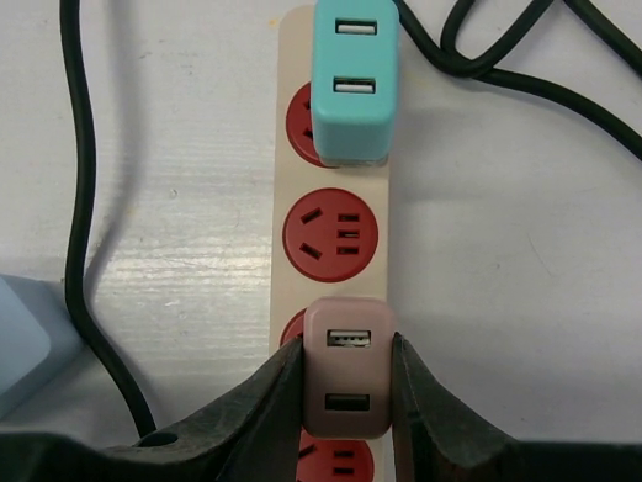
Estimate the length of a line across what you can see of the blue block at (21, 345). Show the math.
Real span ≈ 5.3 cm
Opposite edges: (21, 277), (21, 402)
Apparent span = 402 - 277 = 125 px
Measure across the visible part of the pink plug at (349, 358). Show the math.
Real span ≈ 4.1 cm
Opposite edges: (349, 297), (349, 438)
Apparent span = 438 - 297 = 141 px
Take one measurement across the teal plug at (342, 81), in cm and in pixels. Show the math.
Real span ≈ 2.4 cm
Opposite edges: (311, 81), (397, 83)
Apparent span = √((397 - 311)² + (83 - 81)²) = 86 px
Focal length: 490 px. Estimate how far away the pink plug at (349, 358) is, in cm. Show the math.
Distance = focal length × real span / apparent span = 490 × 4.1 / 141 = 14.2 cm
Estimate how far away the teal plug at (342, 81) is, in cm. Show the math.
Distance = focal length × real span / apparent span = 490 × 2.4 / 86 = 13.7 cm
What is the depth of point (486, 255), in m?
0.209
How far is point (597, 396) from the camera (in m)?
0.206
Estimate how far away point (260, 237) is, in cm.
20.9
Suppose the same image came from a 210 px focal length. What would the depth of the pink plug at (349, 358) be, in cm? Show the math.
Distance = focal length × real span / apparent span = 210 × 4.1 / 141 = 6.1 cm
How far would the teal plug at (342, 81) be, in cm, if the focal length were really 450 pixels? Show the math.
Distance = focal length × real span / apparent span = 450 × 2.4 / 86 = 12.6 cm
